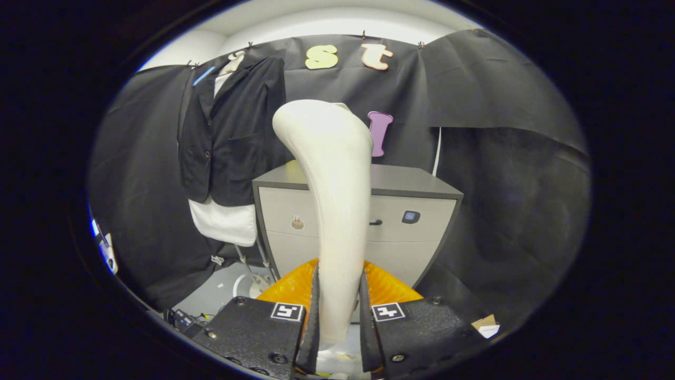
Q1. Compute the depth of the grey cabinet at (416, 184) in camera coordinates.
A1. Around 44.4 cm.

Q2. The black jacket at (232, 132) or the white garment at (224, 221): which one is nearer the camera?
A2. The nearer one is the black jacket.

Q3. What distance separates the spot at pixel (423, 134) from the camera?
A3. The spot at pixel (423, 134) sits about 83.4 cm away.

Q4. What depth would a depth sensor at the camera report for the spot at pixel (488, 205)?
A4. Around 54.7 cm.

